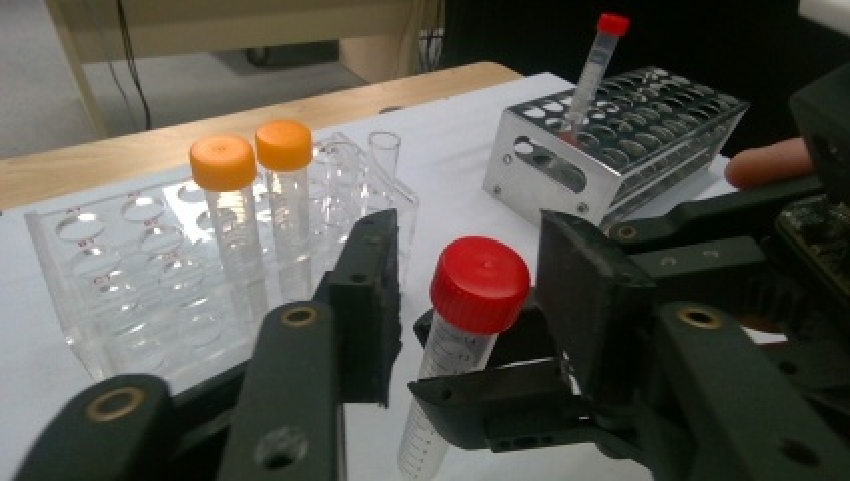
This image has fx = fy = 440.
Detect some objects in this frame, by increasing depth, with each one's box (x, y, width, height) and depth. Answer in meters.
1. uncapped clear tube: [397, 236, 132, 245], 0.092 m
2. uncapped clear tube: [190, 134, 79, 193], 0.147 m
3. orange-capped plastic tube: [190, 134, 67, 58], 0.148 m
4. orange-capped plastic tube: [255, 120, 58, 52], 0.160 m
5. uncapped clear tube: [255, 120, 58, 183], 0.160 m
6. clear plastic tube rack: [26, 134, 341, 259], 0.169 m
7. uncapped clear tube: [365, 132, 36, 82], 0.199 m
8. metal test tube rack: [483, 66, 265, 162], 0.327 m
9. uncapped clear tube: [567, 14, 62, 118], 0.328 m

